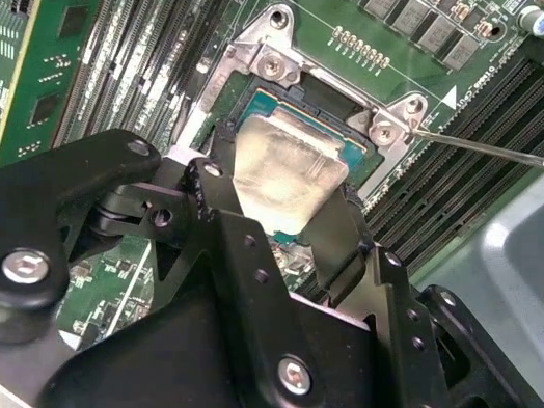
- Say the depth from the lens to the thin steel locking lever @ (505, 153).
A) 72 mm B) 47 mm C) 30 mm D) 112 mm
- D) 112 mm
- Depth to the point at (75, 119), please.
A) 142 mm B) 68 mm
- A) 142 mm
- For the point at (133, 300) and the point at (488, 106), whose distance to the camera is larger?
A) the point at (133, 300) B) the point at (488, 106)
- A) the point at (133, 300)
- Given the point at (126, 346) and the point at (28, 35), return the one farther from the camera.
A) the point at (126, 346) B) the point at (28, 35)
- B) the point at (28, 35)
